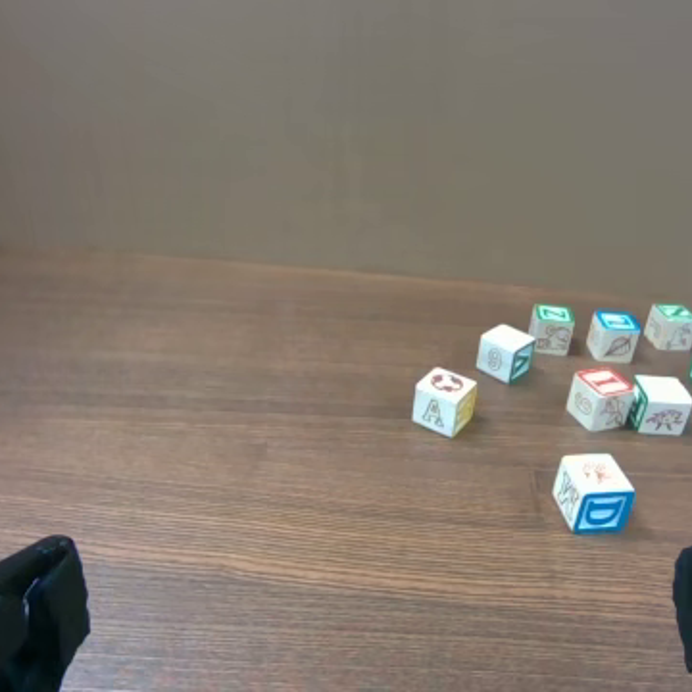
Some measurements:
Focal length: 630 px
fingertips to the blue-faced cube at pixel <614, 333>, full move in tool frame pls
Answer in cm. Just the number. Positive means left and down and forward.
(-17.4, 13.5, 37.7)

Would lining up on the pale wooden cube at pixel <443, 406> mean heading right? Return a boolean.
true

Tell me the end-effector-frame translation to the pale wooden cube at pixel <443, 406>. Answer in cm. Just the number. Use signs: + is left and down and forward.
(-3.1, 13.6, 26.8)

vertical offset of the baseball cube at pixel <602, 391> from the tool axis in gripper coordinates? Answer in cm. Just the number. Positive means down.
13.5

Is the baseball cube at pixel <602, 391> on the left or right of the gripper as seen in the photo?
right

